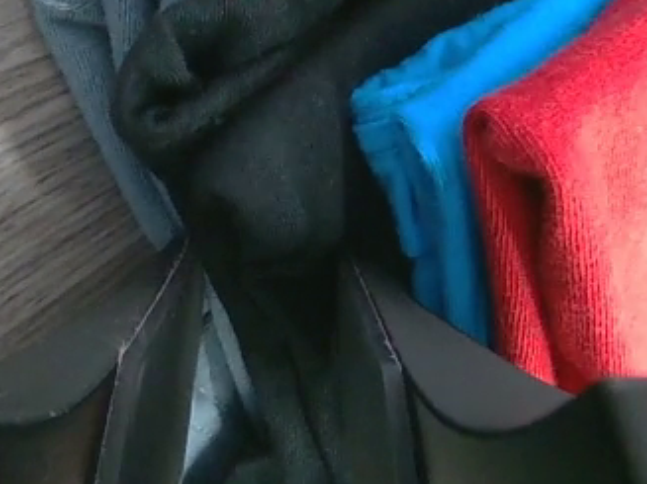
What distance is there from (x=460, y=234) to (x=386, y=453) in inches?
1.57

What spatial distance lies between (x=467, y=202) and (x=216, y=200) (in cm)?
3.5

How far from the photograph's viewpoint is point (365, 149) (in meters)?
0.115

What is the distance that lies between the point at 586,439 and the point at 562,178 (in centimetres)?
6.1

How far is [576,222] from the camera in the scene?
0.322 ft

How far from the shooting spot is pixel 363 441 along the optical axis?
0.097 meters

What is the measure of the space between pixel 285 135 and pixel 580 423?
0.075 metres

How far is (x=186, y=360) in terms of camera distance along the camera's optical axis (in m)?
0.127

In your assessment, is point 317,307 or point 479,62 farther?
point 317,307

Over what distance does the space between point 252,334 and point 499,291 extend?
47 mm

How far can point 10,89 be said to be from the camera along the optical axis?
0.376 ft

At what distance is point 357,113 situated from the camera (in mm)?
114

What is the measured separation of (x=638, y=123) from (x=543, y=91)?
16mm

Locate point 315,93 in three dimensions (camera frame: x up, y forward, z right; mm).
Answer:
(21, 110, -1)

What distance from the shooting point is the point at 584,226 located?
99 mm

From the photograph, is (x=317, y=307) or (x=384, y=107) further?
(x=317, y=307)

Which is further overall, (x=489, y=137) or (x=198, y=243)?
(x=198, y=243)

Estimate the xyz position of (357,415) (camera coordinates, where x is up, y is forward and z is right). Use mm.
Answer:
(-22, 104, 4)

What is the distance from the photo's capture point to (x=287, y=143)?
0.109 metres

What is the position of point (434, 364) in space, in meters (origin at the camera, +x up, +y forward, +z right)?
(-0.013, 0.086, 0.012)

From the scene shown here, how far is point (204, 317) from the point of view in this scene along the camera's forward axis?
0.491ft
